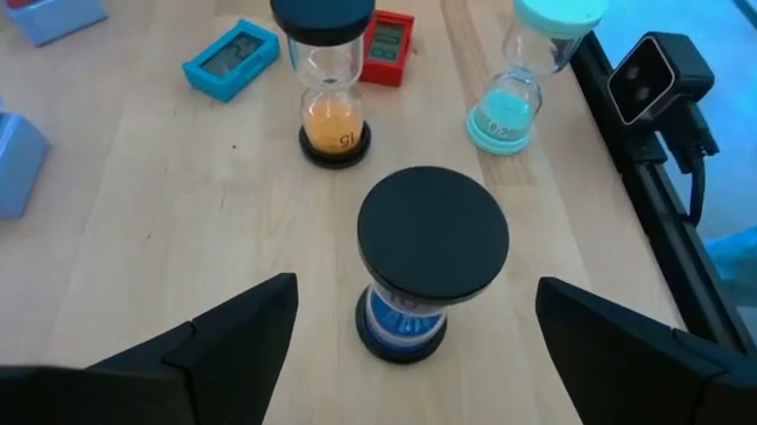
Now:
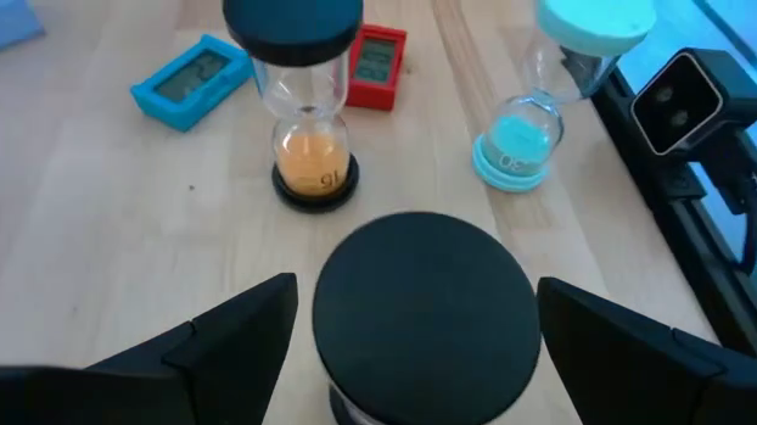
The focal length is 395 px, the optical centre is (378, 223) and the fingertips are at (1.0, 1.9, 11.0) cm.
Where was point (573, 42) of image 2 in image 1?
[541, 27]
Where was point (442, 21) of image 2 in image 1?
[446, 6]
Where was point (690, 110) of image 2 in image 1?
[651, 86]
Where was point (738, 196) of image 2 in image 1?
[687, 158]
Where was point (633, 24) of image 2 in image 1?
[586, 14]
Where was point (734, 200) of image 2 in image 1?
[684, 161]
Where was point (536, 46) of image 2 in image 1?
[515, 31]
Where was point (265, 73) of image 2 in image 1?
[297, 51]
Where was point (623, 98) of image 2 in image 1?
[603, 74]
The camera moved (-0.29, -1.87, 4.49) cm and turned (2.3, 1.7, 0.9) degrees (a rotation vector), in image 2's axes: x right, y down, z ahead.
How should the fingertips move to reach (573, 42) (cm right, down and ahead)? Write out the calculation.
Same point in image 1: (541, 27)
Lens distortion: small
With the camera's turn undone = (541, 27) rotated by (-2.3, -1.7, -0.9) degrees = (522, 46)
Parallax in x = 522 - 573 = -51 px
Pixels from centre = 522 - 378 = 144 px
Depth = (focal length · move right - pixels from centre · move ahead) / parallax = (395 · (-0.29) - 144 · 4.49) / (-51) = (-114.55 - 646.56) / (-51) = -761.11 / (-51) = 14.9 cm
Right of the camera ≈ 7.5 cm
Down from the camera ≈ -6.9 cm
From the fingertips = (right, down, depth) - fingertips = (7.5, -6.9, 14.9) - (1.0, 1.9, 11.0) = (6.5, -8.8, 3.9) cm
Between the fingers? no
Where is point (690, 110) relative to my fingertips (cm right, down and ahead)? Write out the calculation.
Same point in image 1: (651, 86)
Lens distortion: small
With the camera's turn undone = (651, 86) rotated by (-2.3, -1.7, -0.9) degrees = (629, 102)
Parallax in x = 629 - 690 = -61 px
Pixels from centre = 629 - 378 = 251 px
Depth = (focal length · move right - pixels from centre · move ahead) / parallax = (395 · (-0.29) - 251 · 4.49) / (-61) = (-114.55 - 1126.99) / (-61) = -1241.54 / (-61) = 20.4 cm
Right of the camera ≈ 16.4 cm
Down from the camera ≈ -5.9 cm
From the fingertips = (right, down, depth) - fingertips = (16.4, -5.9, 20.4) - (1.0, 1.9, 11.0) = (15.4, -7.8, 9.4) cm
Between the fingers? no
